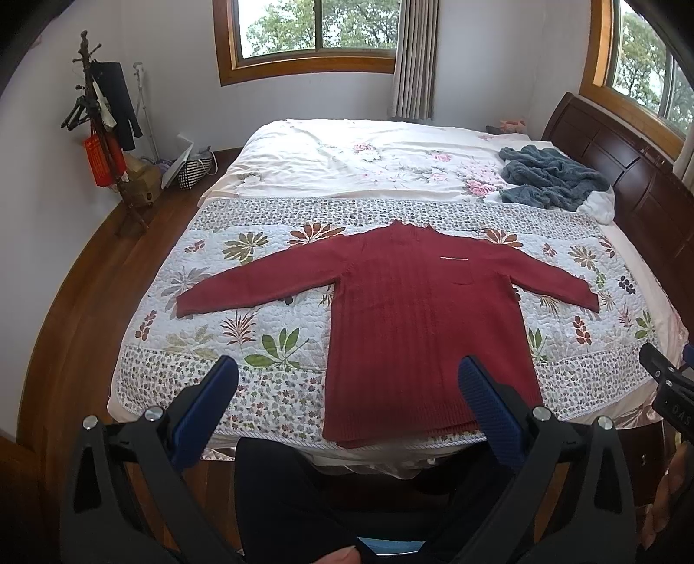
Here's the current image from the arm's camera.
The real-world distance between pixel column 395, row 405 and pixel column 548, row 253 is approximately 72.8 centimeters.
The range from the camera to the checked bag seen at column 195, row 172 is 191.0 centimeters.
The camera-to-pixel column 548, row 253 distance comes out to 71.2 centimeters.
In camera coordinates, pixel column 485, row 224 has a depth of 81.1 centimeters.
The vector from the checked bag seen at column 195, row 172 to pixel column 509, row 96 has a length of 277.3 centimeters.
